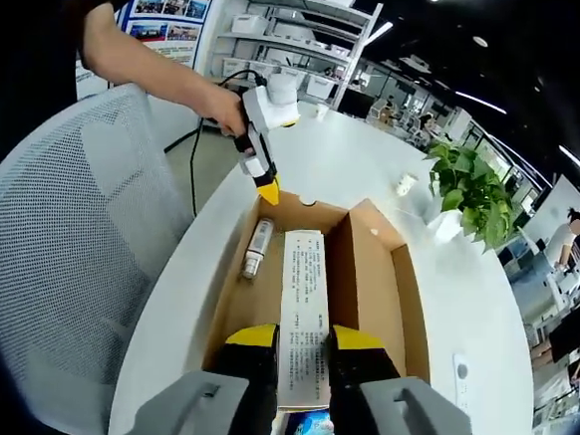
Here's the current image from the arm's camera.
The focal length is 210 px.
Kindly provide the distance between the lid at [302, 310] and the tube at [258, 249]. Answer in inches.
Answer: Approximately 8.7in.
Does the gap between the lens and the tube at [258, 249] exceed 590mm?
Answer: No.
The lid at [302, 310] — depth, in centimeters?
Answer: Approximately 11.0cm.
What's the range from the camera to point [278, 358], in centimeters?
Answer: Approximately 9.0cm.
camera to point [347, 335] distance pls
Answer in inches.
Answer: Approximately 3.6in.
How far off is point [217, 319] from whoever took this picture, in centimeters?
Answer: Approximately 18.9cm.
